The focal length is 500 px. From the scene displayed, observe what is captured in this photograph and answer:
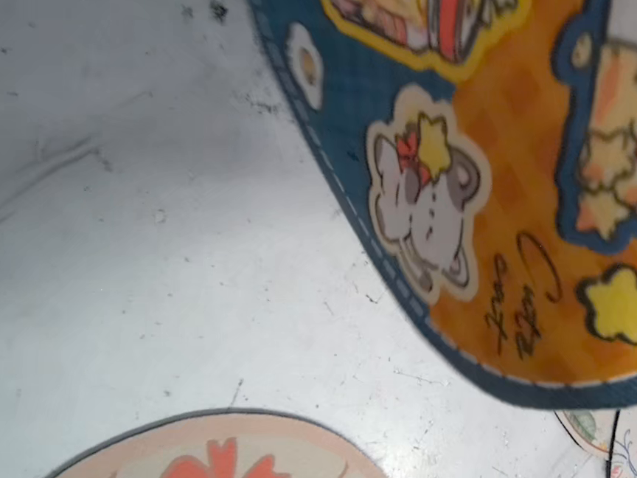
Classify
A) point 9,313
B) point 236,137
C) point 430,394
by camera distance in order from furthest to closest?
point 430,394 > point 236,137 > point 9,313

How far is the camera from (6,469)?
0.182 meters

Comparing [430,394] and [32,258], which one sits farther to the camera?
[430,394]

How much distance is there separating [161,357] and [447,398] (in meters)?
0.124

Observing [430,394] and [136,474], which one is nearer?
[136,474]

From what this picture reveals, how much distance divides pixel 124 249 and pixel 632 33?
0.168 meters

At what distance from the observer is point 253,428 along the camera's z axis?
0.202 m

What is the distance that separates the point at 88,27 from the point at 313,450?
161 millimetres

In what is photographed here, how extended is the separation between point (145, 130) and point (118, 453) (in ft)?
0.341

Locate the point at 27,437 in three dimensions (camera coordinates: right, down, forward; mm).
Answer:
(-88, 60, 184)

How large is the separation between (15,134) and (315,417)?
134 millimetres

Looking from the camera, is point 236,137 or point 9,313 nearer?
point 9,313

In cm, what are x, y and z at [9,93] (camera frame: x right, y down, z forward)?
(-8.8, -4.0, 18.6)

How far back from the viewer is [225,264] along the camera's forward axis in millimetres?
203

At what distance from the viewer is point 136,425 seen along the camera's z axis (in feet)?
0.632

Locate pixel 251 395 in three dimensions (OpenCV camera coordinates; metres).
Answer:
(-0.024, 0.058, 0.204)

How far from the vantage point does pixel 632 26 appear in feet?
0.238

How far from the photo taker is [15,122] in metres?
0.186

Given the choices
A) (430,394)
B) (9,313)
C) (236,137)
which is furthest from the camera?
(430,394)

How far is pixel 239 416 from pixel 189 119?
10.4 centimetres

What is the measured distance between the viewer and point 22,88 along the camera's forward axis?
187 millimetres

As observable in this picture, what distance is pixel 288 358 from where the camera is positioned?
0.208m

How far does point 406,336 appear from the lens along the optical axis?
0.224m
